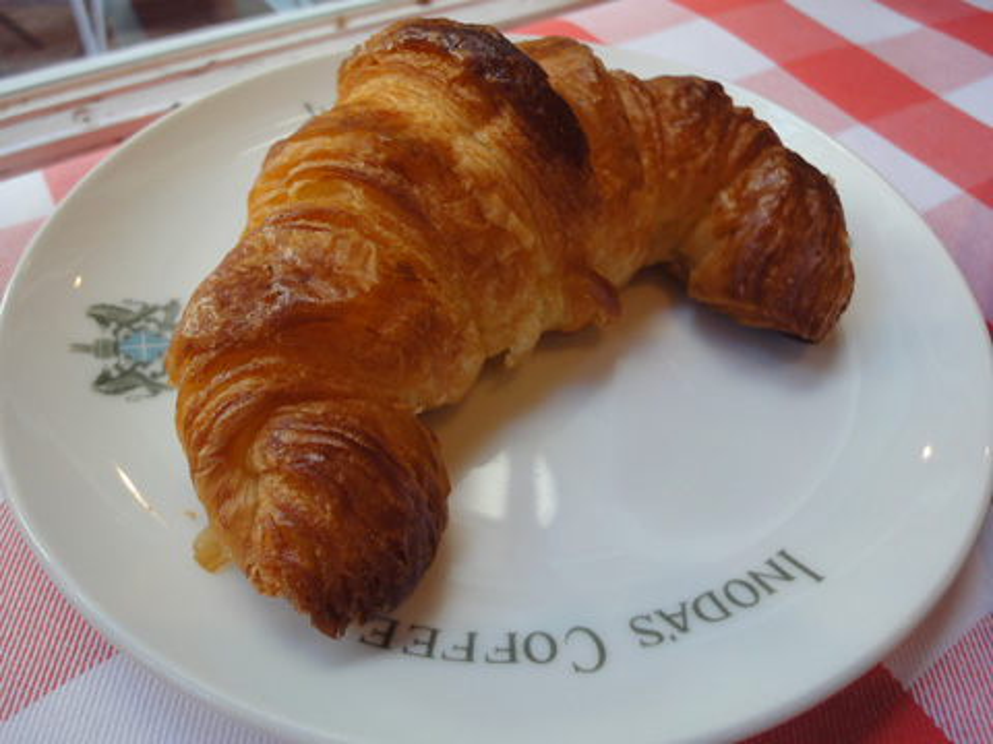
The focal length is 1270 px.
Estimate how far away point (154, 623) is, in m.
0.196
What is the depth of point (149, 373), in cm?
23.5
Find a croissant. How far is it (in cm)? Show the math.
Pixel: (460, 282)
Edge pixels: (193, 468), (727, 96)
Size in the image = √((727 - 193)² + (468 - 96)²) = 651 px
True size ≈ 11.5 cm
Distance from the camera = focal length × true size / size in the image = 1270 × 11.5 / 651 = 22.4 cm
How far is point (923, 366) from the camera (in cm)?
24.1
